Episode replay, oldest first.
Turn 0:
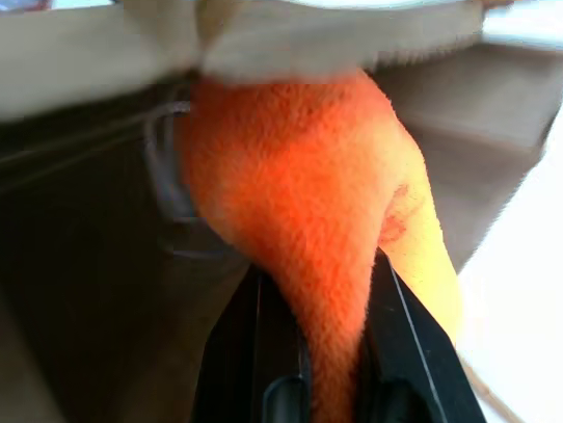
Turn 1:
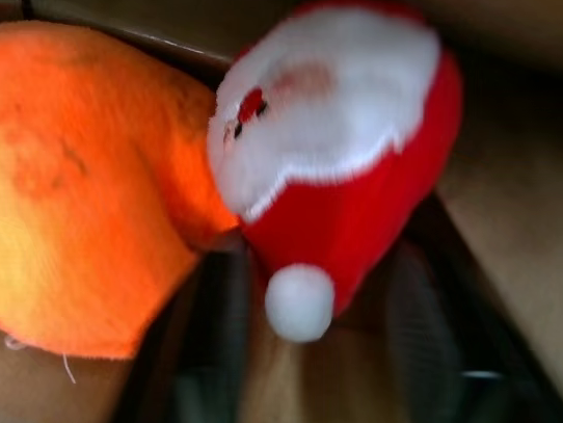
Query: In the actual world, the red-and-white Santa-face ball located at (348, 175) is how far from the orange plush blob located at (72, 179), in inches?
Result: approx. 2.6 inches
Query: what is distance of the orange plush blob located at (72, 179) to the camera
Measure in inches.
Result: approx. 3.8 inches
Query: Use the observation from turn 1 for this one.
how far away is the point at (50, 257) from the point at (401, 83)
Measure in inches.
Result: approx. 3.4 inches
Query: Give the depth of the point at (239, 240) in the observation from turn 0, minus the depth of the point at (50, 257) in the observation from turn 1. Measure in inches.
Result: -0.8 inches
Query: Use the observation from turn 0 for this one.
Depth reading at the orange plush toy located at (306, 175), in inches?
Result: approx. 2.6 inches
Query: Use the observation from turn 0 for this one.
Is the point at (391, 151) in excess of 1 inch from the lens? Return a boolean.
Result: true
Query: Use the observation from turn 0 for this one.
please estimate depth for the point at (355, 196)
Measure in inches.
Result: approx. 2.6 inches
